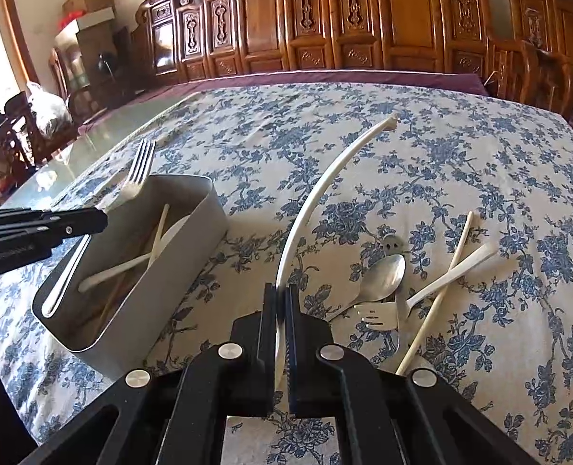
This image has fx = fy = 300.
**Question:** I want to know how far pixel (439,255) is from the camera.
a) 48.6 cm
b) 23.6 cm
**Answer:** b

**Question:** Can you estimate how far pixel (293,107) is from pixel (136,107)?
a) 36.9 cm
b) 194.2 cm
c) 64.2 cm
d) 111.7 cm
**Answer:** c

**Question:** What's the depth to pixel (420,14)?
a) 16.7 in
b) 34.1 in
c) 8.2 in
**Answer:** b

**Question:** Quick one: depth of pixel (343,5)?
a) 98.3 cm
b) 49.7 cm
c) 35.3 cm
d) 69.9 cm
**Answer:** a

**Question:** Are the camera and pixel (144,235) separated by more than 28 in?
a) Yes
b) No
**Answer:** b

